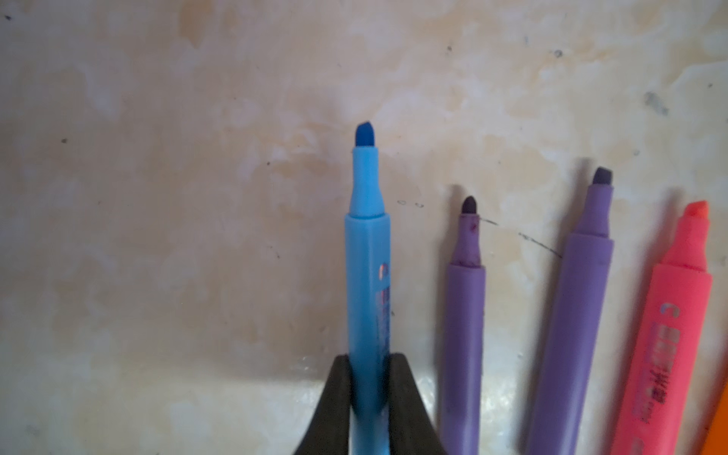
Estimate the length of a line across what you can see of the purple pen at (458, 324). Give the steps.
Physical size ~ 1.5 cm
Endpoints: (443, 324), (483, 326)
Apparent size = sqrt((483 - 443)**2 + (326 - 324)**2) = 40 px
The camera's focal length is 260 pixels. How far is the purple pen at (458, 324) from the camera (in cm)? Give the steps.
Depth = focal length * physical size / apparent size = 260 * 1.5 / 40 = 9.8 cm
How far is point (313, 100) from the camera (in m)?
0.11
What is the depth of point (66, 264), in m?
0.12
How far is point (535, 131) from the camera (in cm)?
10.9
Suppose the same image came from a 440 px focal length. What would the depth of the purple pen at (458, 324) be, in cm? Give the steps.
Depth = focal length * physical size / apparent size = 440 * 1.5 / 40 = 16.5 cm
